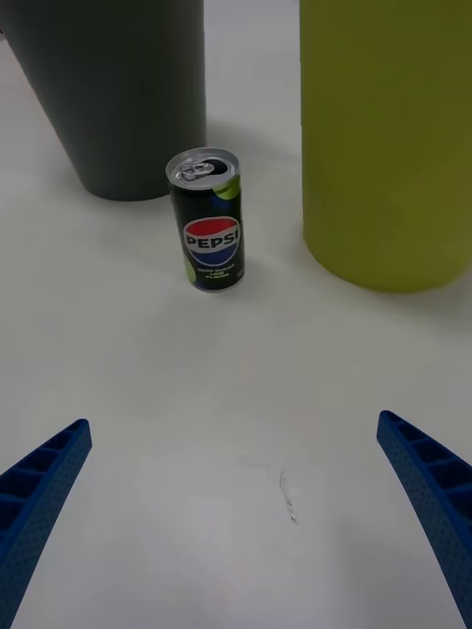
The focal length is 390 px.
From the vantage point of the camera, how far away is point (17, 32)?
0.305m

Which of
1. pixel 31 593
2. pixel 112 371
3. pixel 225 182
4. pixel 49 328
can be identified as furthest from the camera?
pixel 49 328

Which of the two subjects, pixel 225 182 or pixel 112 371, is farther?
pixel 112 371

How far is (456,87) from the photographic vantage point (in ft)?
0.621

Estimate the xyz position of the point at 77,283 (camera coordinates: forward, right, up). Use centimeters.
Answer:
(34.6, -13.9, 3.0)

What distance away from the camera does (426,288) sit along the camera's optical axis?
0.319m

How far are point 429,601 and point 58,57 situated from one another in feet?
1.447

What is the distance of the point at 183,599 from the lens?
19.0 centimetres

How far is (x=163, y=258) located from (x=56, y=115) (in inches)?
6.69

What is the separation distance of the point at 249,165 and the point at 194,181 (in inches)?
8.71

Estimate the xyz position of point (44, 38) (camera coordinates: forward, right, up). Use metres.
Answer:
(0.300, -0.147, 0.219)

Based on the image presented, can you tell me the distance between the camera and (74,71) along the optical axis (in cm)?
31.7

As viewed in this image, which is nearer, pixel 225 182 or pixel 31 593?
pixel 31 593

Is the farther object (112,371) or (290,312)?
(290,312)

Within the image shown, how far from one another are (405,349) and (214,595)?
0.667 ft

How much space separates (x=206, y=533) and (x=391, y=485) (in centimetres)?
11.1

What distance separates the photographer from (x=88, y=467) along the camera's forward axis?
0.235 meters

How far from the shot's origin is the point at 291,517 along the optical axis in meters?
0.215

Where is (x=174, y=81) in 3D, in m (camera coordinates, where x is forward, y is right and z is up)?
(0.352, -0.053, 0.218)

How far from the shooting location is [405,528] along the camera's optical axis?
0.210 meters

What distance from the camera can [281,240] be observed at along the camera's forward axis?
1.217 ft

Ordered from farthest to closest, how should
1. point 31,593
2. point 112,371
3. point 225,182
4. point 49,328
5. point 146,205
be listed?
point 146,205 > point 49,328 > point 112,371 > point 225,182 > point 31,593

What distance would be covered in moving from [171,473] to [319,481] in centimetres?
8.8
